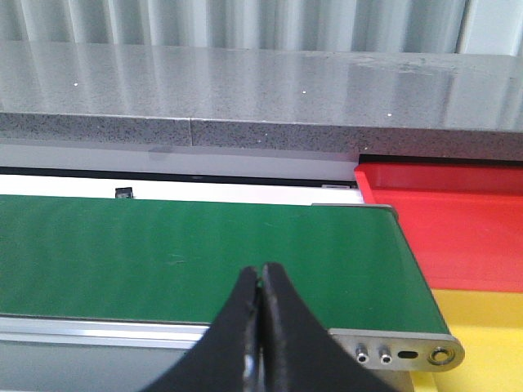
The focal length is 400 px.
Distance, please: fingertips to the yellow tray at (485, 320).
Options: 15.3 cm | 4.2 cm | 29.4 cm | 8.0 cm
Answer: 29.4 cm
